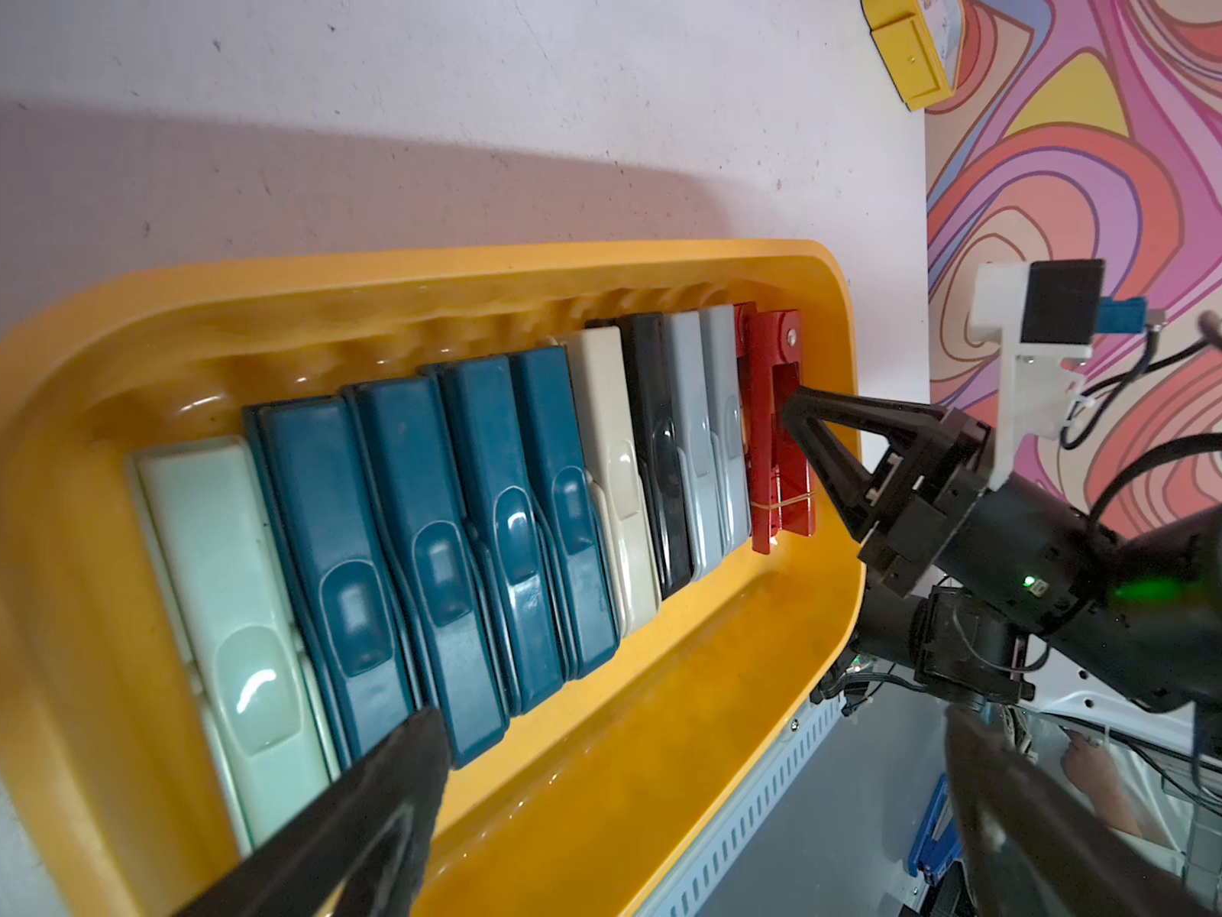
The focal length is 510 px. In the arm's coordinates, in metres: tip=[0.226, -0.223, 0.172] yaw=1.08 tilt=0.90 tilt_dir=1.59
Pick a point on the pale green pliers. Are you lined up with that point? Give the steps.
Pale green pliers: at (229, 602)
Where the gripper would land if it went straight down: (421, 587)
Offset right in the picture: about -0.050 m
Offset up in the picture: about 0.008 m (measured parallel to the ground, though from here the point appears below the landing spot)
Picture right, in the arm's axes = (cos(yaw), sin(yaw)) = (cos(1.08), sin(1.08)) = (0.471, 0.882)
Picture up, in the arm's axes = (-sin(yaw), cos(yaw)) = (-0.882, 0.471)
Move = offset right * picture right + offset up * picture up = -0.050 * (0.471, 0.882) + 0.008 * (-0.882, 0.471) = (-0.031, -0.040) m
Target = tip + move = (0.226, -0.223) + (-0.031, -0.040) = (0.195, -0.263) m
Length of the move = sqrt((-0.031)^2 + (-0.040)^2) = 0.051 m
Lined up (within 0.02 m)? 0.051 >= 0.02, so no
